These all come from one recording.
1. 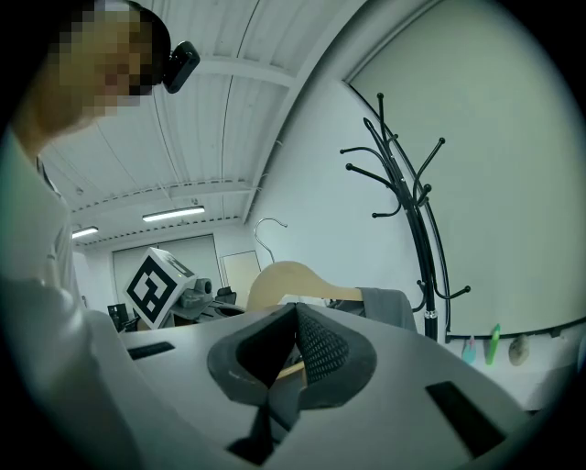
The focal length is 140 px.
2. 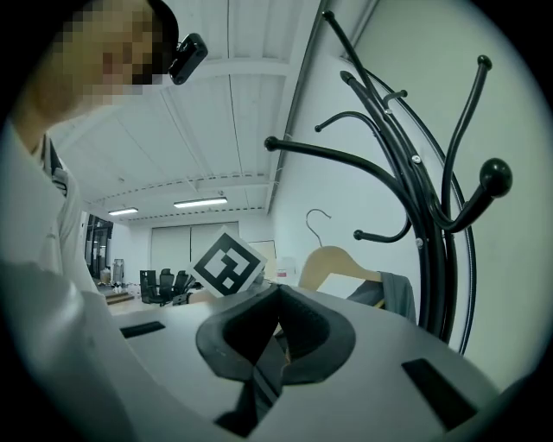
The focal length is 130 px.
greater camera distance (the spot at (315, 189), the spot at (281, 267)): The spot at (281, 267).
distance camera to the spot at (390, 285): 20 cm.
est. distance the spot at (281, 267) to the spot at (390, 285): 165 cm.
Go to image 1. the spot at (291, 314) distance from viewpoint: 9 cm.
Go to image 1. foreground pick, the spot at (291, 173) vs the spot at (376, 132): The spot at (376, 132).
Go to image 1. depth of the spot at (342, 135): 83 cm.
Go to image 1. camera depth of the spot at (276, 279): 18 cm.
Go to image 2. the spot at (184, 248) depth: 356 cm.
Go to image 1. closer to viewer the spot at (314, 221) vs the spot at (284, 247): The spot at (314, 221).
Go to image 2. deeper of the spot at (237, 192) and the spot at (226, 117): The spot at (237, 192).
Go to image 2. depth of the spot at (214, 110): 109 cm.
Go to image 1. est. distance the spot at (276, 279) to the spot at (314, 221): 114 cm.
